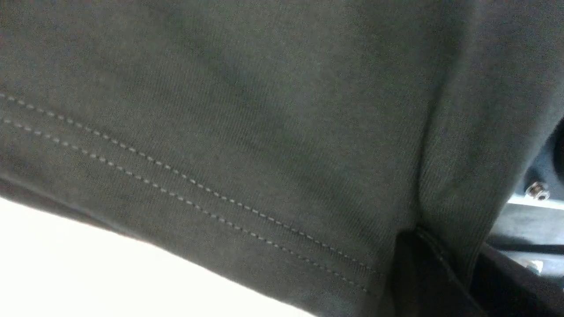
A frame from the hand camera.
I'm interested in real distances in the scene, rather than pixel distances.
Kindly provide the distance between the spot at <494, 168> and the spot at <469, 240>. 0.02 m
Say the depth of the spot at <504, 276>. 0.09 m
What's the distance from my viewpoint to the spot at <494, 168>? 0.11 m
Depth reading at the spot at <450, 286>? 0.09 m
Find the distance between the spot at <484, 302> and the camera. 0.09 m
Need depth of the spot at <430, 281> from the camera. 0.09 m
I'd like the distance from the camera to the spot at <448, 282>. 0.09 m
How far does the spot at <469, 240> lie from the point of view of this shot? 0.10 m
